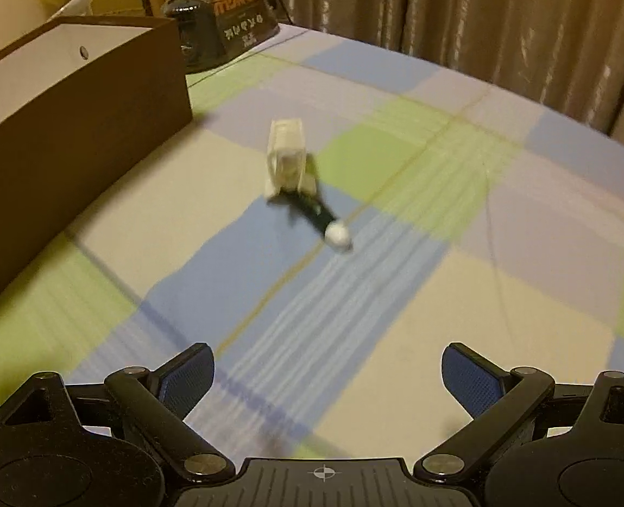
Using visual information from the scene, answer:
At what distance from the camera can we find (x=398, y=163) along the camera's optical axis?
13.91 inches

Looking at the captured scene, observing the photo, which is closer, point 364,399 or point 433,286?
point 364,399

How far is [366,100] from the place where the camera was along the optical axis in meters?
0.423

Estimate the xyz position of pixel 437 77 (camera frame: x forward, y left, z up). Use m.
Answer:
(0.464, -0.159, 0.223)

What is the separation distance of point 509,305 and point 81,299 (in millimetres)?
307

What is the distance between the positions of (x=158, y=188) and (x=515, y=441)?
1.111 ft

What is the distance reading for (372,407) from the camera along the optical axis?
217 mm

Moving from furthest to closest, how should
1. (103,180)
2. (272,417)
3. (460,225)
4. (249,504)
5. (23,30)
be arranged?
(23,30) → (103,180) → (460,225) → (272,417) → (249,504)

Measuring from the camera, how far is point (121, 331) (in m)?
0.250

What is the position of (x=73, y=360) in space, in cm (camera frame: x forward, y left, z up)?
(23.4, 16.1, -7.2)

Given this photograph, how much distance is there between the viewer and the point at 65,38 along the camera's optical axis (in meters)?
0.417

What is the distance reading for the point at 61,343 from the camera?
24.2cm

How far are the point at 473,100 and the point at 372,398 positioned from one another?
37.0 cm

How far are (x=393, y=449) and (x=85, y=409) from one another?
0.557 feet

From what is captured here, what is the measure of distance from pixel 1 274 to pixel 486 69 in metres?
1.489

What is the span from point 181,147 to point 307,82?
0.174 m

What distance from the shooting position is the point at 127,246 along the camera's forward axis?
0.980ft

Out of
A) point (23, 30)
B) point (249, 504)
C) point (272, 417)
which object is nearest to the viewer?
point (249, 504)

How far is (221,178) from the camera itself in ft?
1.133

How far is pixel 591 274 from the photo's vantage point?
268mm

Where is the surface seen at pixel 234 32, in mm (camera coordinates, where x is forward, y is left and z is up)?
(493, 107, 303)

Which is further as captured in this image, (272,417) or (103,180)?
(103,180)
